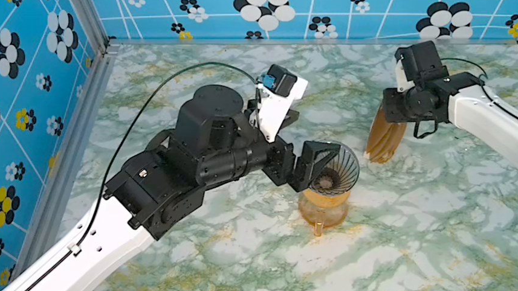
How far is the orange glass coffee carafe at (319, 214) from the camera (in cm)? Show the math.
Edge pixels: (298, 208), (340, 220)
Real size ≈ 9.1 cm
Size in the image = √((340 - 298)² + (220 - 208)²) = 44 px
Focal length ≈ 440 px
Distance = focal length · real size / size in the image = 440 · 9.1 / 44 = 91.0 cm
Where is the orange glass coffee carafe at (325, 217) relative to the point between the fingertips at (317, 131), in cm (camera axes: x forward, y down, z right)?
25.1, 20.4, 3.3
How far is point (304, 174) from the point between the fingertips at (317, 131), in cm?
10.4
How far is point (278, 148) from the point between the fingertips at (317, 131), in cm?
10.7
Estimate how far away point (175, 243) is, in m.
0.886
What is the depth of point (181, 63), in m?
1.190
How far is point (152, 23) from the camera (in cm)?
123.1
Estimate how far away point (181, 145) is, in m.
0.494
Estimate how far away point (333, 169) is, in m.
0.854
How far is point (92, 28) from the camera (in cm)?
121.2
